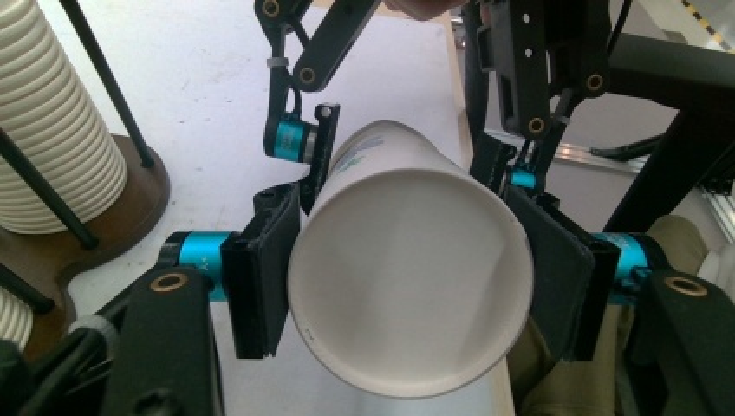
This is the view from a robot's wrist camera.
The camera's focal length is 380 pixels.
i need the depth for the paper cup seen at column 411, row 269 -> about 8.1cm
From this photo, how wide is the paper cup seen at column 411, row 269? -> about 5.2cm
